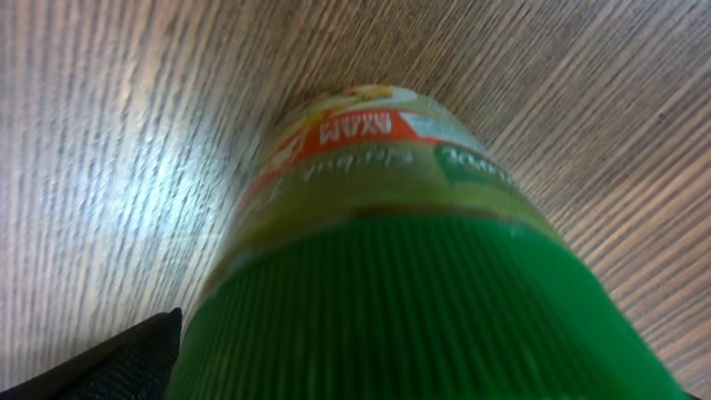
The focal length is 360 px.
How close are the fingertips to the green-lidded jar, distance-wise?
[1] 54mm
[2] 29mm
[3] 16mm
1
